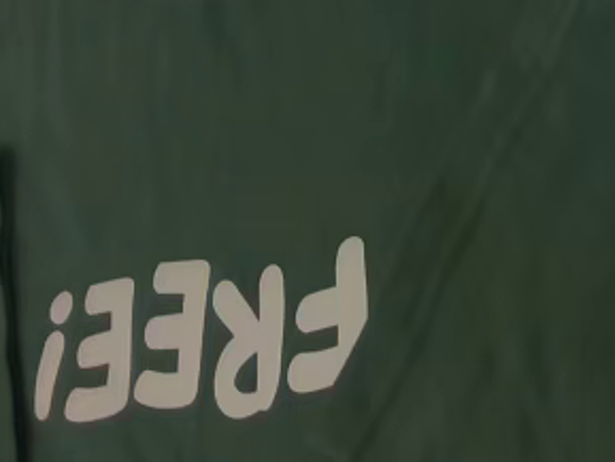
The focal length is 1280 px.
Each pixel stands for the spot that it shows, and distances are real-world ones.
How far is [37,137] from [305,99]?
0.167 metres

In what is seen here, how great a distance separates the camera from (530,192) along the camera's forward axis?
0.362 metres

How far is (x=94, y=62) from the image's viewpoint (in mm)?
545

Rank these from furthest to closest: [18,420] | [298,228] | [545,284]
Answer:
[18,420], [298,228], [545,284]

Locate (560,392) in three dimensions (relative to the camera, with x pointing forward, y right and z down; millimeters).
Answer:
(338, 67, 43)

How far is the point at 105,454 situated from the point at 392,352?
0.142 m

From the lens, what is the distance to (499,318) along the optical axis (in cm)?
35.9

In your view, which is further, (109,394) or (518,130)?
(109,394)

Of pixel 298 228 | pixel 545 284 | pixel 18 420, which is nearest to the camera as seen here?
pixel 545 284

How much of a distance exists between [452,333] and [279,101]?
12.3 cm

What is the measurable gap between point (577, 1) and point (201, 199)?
16.5cm

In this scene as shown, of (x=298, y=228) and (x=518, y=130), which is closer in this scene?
(x=518, y=130)

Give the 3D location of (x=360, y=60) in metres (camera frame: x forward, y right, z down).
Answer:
(0.427, 0.018, -0.056)

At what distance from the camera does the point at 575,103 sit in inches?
14.10

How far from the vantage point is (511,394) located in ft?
1.147

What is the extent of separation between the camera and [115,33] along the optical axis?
1.769 ft

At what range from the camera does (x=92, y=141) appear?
1.745ft

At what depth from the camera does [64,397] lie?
50.4 cm

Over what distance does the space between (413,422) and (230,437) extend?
0.264 ft

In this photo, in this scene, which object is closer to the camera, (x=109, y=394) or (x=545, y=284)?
(x=545, y=284)

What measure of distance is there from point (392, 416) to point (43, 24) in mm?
287

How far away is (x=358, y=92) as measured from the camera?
424 mm

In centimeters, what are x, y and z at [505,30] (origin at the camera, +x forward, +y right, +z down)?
(38.4, 5.9, -5.9)
